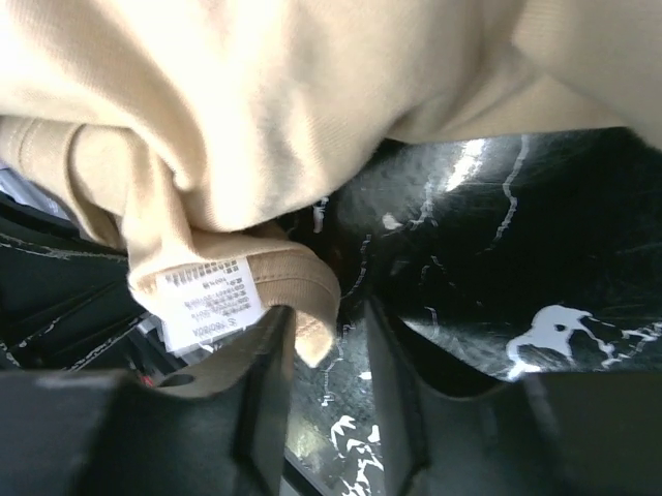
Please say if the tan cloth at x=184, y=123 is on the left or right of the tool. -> Left
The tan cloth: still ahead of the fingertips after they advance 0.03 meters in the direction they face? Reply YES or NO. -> NO
